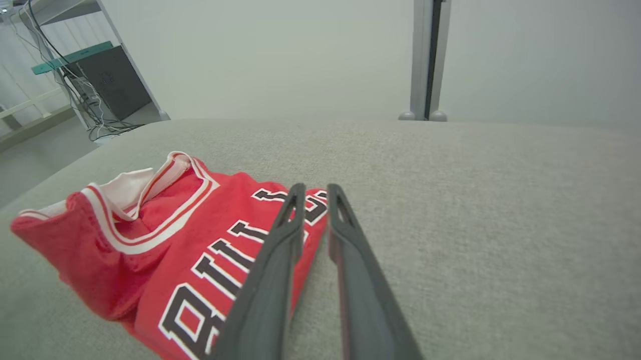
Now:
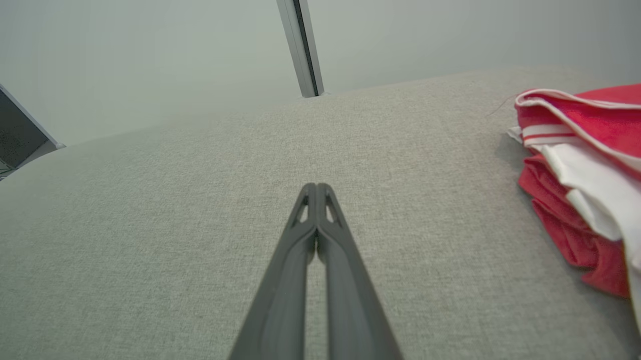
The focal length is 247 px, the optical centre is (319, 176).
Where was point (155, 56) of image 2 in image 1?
[268, 45]
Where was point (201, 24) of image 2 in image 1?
[323, 18]
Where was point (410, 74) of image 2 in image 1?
[556, 109]
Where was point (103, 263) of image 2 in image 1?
hidden
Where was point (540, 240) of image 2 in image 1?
out of view
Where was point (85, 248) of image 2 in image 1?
hidden
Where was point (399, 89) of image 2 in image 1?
[586, 140]
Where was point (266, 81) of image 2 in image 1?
[374, 87]
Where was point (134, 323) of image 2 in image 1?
out of view
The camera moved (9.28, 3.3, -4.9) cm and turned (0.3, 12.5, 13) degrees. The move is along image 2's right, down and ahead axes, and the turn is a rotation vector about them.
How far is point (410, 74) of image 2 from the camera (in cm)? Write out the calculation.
In image 1: (556, 109)
Lens distortion: too large to triangulate
Depth by eye ≈ 61.7 cm
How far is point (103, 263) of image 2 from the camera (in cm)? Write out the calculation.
In image 1: hidden, so can't triangulate
Depth by eye ≈ 19.8 cm
